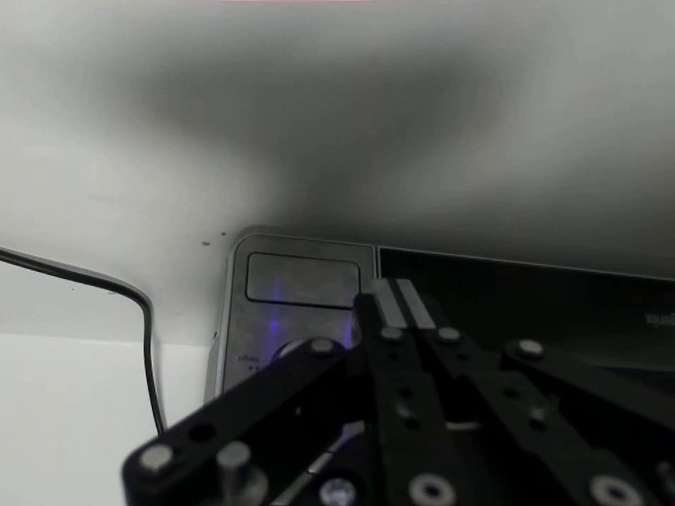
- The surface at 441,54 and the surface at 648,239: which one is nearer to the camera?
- The surface at 441,54 is nearer.
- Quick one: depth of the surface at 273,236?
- That's 0.258 m.
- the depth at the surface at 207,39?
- Looks like 0.161 m.
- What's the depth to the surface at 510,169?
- Roughly 0.236 m from the viewpoint.
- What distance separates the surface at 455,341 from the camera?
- It's roughly 0.128 m from the lens.
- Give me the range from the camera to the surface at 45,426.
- Somewhere near 0.457 m.
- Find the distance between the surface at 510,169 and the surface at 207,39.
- Straight line: 0.150 m.
